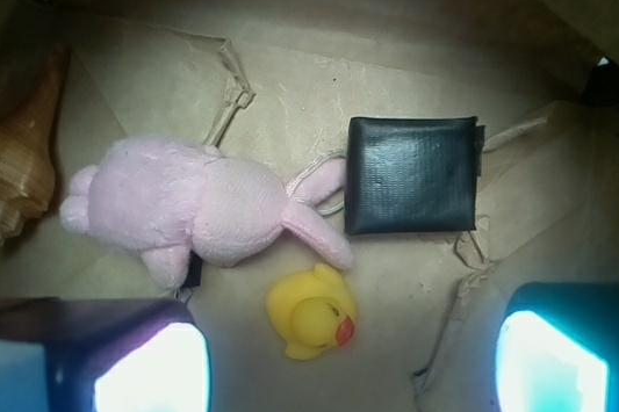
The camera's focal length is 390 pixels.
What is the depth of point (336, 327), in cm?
13.4
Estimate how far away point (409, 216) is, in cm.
13.8
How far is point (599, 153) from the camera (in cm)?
15.3
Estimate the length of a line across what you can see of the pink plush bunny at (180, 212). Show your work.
Real size: about 8.8 cm
Edge pixels: (60, 212), (316, 212)
Size in the image = 316 - 60 = 256 px
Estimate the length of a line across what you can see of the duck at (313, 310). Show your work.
Real size: about 3.2 cm
Edge pixels: (274, 327), (351, 295)
Size in the image = sqrt((351 - 274)^2 + (327 - 295)^2) = 83 px
